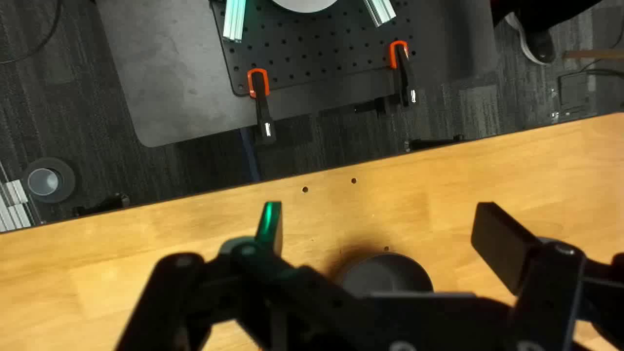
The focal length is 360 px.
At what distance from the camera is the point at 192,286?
9.6cm

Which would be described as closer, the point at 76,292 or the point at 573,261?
the point at 573,261

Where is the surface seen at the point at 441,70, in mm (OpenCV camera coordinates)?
(245, -202, 680)

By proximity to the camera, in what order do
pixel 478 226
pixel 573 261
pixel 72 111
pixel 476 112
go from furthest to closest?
pixel 476 112 → pixel 72 111 → pixel 478 226 → pixel 573 261

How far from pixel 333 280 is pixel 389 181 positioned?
18.6 centimetres

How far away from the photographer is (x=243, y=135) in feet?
4.293

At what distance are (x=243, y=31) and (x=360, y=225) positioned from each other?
0.375 m

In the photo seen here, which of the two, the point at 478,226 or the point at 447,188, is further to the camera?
the point at 447,188

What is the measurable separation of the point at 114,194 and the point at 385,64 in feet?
3.423

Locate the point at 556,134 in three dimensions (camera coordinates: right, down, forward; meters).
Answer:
(0.442, -0.077, 0.649)

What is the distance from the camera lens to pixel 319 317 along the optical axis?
80 mm

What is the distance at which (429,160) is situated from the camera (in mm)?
601

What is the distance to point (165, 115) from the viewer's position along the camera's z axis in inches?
22.88

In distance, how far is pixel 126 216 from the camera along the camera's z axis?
0.509m

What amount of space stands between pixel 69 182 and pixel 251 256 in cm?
132.5

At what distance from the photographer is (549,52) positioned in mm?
1521

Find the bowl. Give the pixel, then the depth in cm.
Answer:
(370, 278), 59.8 cm

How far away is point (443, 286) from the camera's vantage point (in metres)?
0.635
